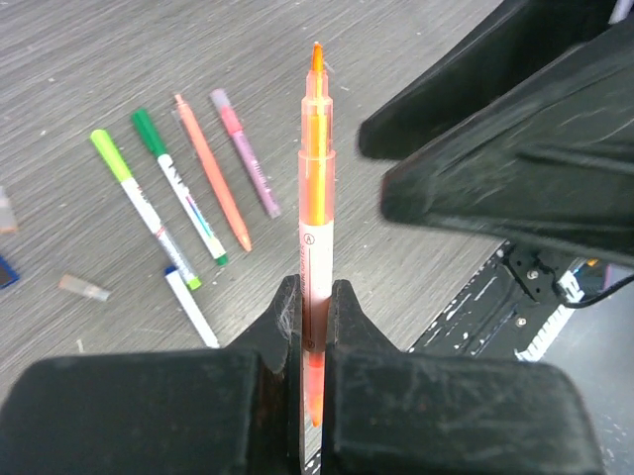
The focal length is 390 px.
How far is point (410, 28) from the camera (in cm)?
41.8
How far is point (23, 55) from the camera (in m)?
0.289
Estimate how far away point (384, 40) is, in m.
0.405
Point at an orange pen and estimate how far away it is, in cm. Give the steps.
Position in the image: (212, 170)
Opposite edges: (177, 95), (249, 250)
Apparent size = √((249 − 177)² + (250 − 95)²) = 171 px
Actual size ≈ 14.3 cm
Distance from the camera = focal length × actual size ÷ apparent size = 390 × 14.3 ÷ 171 = 32.6 cm
